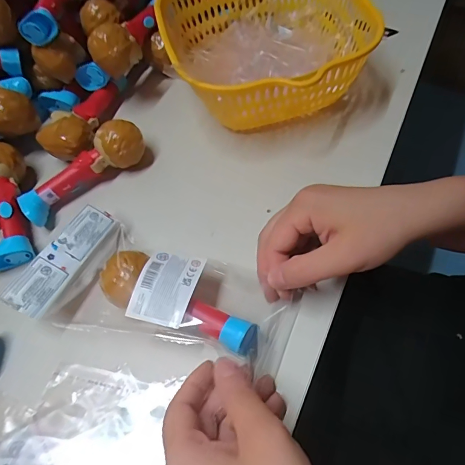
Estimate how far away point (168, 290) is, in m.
0.263
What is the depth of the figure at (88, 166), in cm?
35.1
